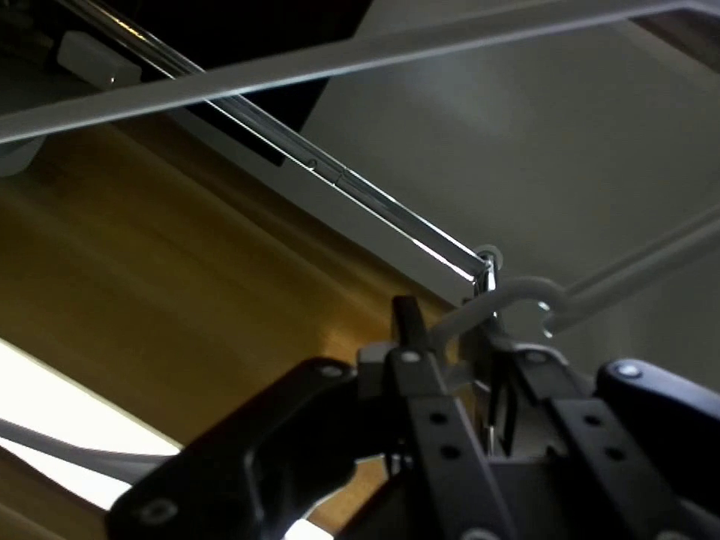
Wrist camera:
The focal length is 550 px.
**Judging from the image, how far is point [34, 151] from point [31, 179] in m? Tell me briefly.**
My estimate is 0.13 meters.

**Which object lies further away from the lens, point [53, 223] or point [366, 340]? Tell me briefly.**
Point [366, 340] is the more distant one.

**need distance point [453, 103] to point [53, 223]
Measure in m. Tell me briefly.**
Estimated: 1.60 meters.

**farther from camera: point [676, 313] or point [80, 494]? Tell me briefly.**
Point [676, 313], by depth.

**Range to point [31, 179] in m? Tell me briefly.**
The camera is 1.42 meters from point [31, 179].

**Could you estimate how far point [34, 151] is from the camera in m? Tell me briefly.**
1.50 meters, roughly.

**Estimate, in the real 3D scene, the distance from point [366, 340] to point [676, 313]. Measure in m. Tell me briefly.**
Roughly 1.34 meters.

